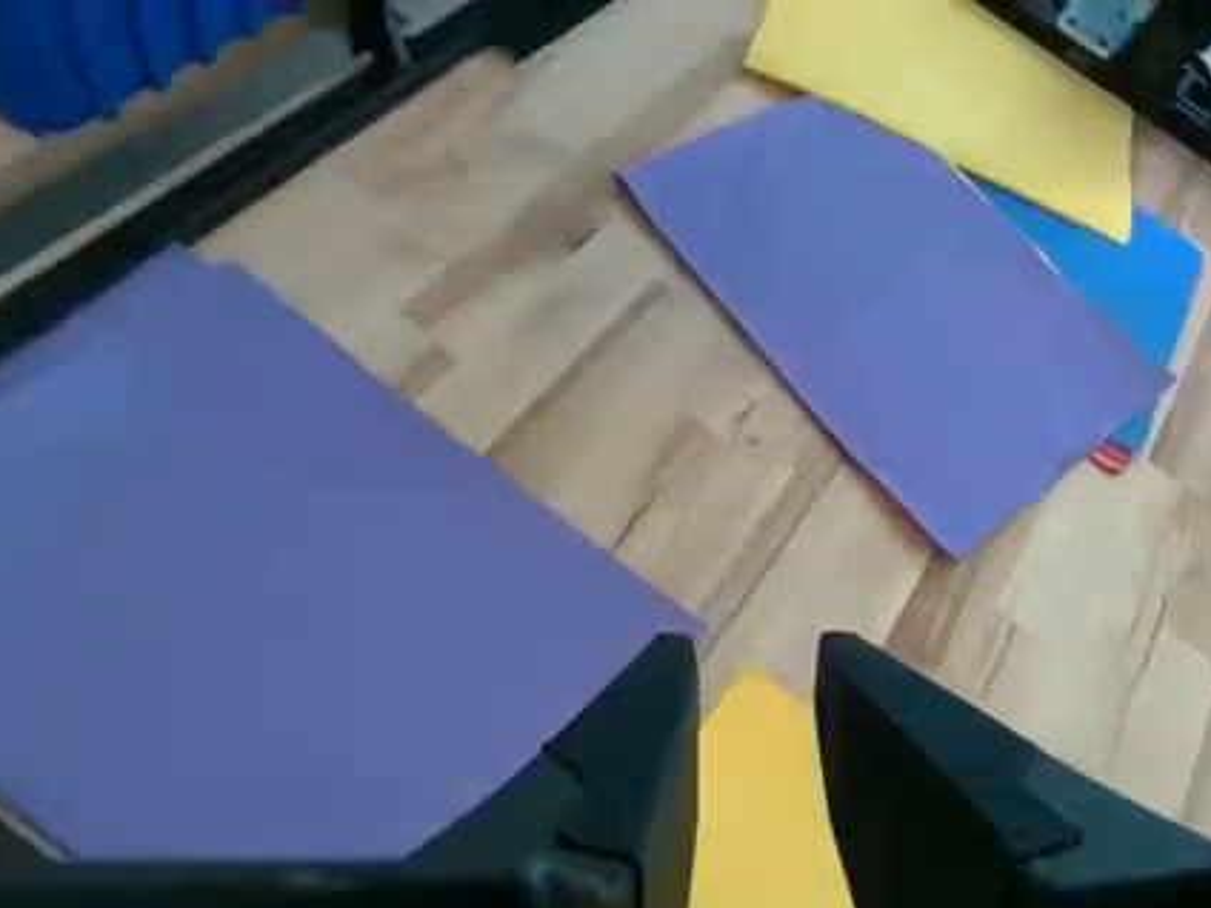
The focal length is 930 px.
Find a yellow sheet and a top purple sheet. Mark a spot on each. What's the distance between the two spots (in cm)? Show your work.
Yellow sheet: pixel (918, 61), depth ≈ 71.2 cm
Top purple sheet: pixel (949, 358), depth ≈ 57.6 cm
Offset in the image plane ≈ 25.6 cm
Depth offset = 71.2 - 57.6 = 13.6 cm
Total distance = √(offset in the image plane² + depth offset²) = √(25.6² + 13.6²) = 29.0 cm
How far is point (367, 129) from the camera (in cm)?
54.0
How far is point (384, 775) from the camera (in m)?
0.388
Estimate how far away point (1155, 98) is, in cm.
75.8
